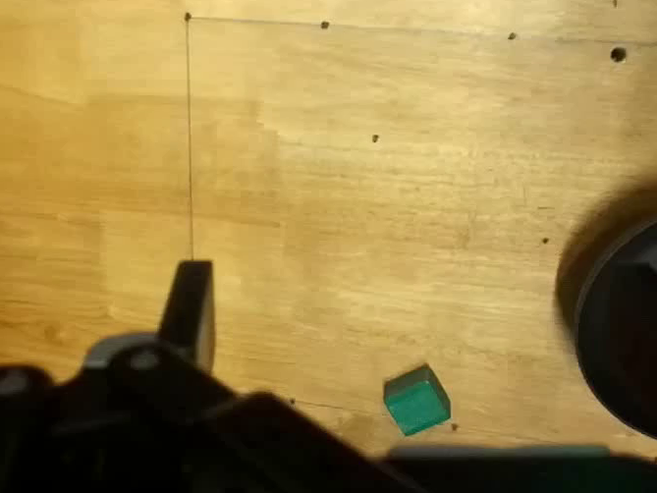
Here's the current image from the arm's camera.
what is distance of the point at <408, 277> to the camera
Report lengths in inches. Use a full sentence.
In this image, the depth of the point at <408, 277> is roughly 24.4 in.

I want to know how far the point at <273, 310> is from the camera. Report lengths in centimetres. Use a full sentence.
The camera is separated from the point at <273, 310> by 65.2 cm.

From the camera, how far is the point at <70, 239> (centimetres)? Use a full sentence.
In camera coordinates, the point at <70, 239> has a depth of 67.7 cm.

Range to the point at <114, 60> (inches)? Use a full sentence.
The point at <114, 60> has a depth from the camera of 24.5 in.

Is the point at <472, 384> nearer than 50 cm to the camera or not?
no

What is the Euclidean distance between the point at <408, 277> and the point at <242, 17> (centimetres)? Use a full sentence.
The actual distance between the point at <408, 277> and the point at <242, 17> is close to 25.7 cm.

